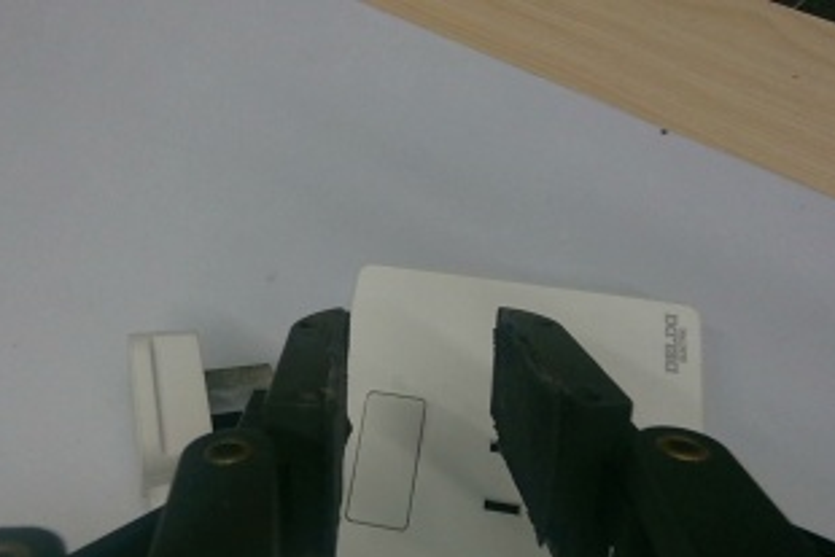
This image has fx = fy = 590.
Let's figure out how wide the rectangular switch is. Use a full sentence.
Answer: Edge to edge, the rectangular switch spans 13 millimetres.
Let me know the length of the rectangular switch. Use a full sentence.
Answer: The longest side of the rectangular switch is approximately 29 millimetres.
